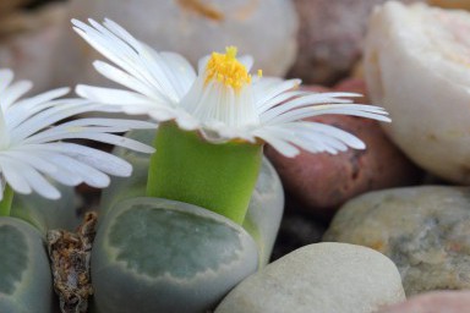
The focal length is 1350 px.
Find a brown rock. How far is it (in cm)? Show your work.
Location: (344, 166)
Edges: (284, 186), (395, 147)
Span in the image = √((395 − 284)² + (186 − 147)²) = 118 px
Actual span ≈ 1.3 cm
Distance = focal length × actual span ÷ span in the image = 1350 × 1.3 ÷ 118 = 14.9 cm
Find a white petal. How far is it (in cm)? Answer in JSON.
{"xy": [94, 158], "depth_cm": 12.0}
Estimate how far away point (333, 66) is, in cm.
17.8
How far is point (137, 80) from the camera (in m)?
0.125
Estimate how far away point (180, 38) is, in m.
0.158
